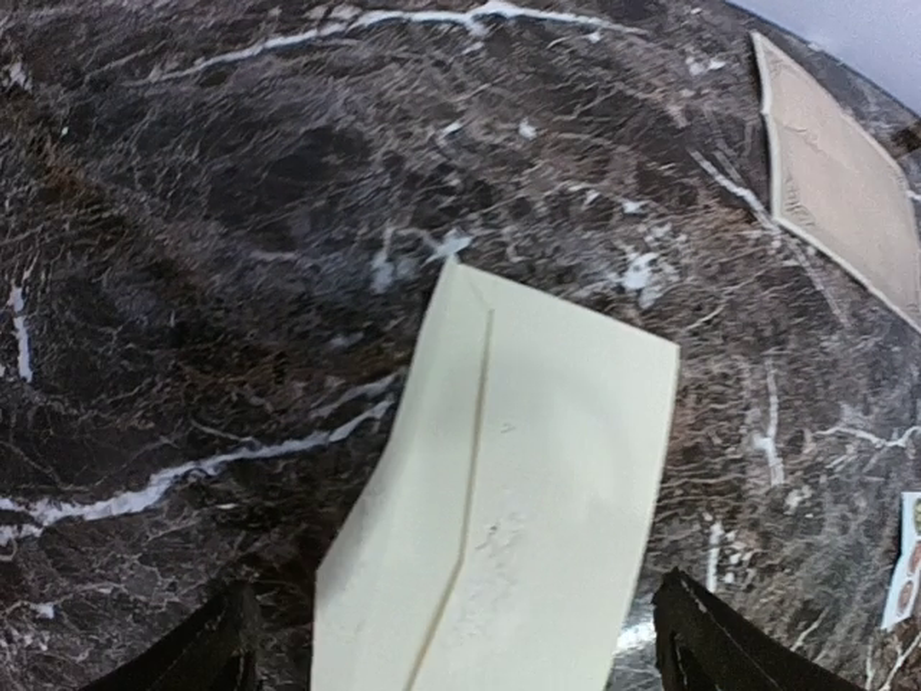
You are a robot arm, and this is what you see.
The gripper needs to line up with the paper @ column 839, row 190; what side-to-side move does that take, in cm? Right: 29.2 centimeters
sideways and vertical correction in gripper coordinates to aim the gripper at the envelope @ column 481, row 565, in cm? Right: 1.0 centimeters, then down: 5.8 centimeters
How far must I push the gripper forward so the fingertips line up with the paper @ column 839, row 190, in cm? 24.2 centimeters
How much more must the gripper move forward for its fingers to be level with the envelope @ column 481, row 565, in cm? 6.3 centimeters
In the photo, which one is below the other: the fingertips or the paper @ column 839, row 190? The fingertips
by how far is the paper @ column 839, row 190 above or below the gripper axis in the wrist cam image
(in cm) Up: 8.2 centimeters
